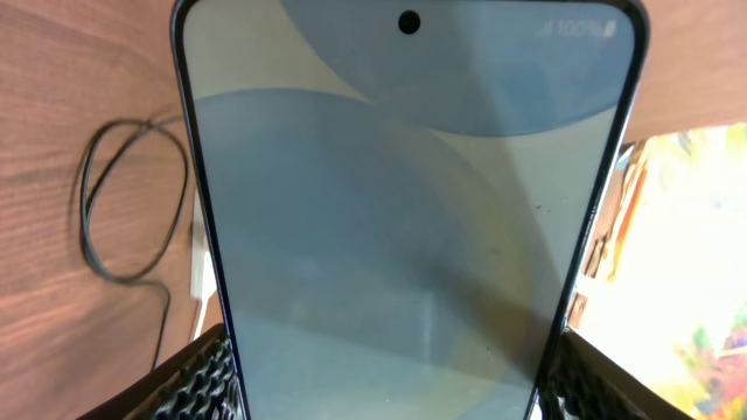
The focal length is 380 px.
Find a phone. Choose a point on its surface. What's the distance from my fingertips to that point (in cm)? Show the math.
Where the fingertips would meet: at (371, 344), depth ≈ 9.5 cm
Phone: at (405, 124), depth ≈ 6.5 cm
Ahead = object depth - fingertip depth = 6.5 - 9.5 = -3.0 cm
Right of the fingertips ≈ 0.6 cm
Down from the fingertips ≈ -4.8 cm
Straight-line distance = sqrt(ahead^2 + right^2 + down^2) = sqrt((-3.0)^2 + 0.6^2 + (-4.8)^2) = 5.7 cm
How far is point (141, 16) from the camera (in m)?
0.36
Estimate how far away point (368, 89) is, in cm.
6.3
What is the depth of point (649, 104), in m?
0.58
